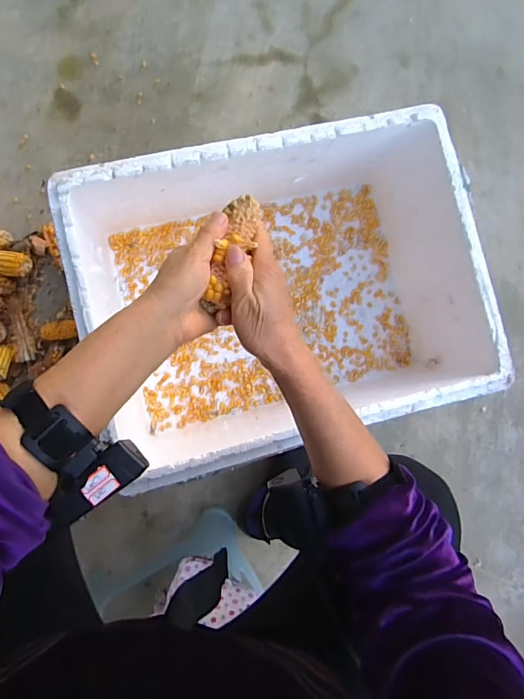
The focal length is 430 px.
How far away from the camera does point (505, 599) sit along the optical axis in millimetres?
959

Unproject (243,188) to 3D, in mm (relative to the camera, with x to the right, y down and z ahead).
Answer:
(-34, -286, 733)

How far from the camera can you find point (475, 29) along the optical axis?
3.169ft

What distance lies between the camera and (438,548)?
34.2 centimetres

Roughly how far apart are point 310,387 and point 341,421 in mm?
38

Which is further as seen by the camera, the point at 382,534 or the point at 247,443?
the point at 247,443

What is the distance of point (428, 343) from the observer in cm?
83.5

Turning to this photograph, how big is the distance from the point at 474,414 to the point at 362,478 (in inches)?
27.52

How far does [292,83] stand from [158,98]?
0.966 feet

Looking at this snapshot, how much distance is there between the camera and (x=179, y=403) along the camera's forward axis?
0.817m

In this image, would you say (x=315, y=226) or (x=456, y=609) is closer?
(x=456, y=609)

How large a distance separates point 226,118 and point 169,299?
69.7 cm

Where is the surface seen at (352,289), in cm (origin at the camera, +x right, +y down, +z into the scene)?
(18.6, -12.5, 87.4)

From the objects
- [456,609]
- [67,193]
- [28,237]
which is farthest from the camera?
[28,237]

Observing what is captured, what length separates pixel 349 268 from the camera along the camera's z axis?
87.4 cm

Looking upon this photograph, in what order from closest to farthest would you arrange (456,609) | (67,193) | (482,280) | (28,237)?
(456,609)
(67,193)
(482,280)
(28,237)

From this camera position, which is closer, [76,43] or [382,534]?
[382,534]

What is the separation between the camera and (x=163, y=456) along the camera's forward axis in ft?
2.263

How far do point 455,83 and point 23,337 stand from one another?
108.0 centimetres

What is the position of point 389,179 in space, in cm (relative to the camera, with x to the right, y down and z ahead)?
(24.2, -32.5, 79.5)

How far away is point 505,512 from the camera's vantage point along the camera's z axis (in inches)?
37.54

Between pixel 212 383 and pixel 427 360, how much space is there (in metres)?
0.413

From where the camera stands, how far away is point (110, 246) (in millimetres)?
791
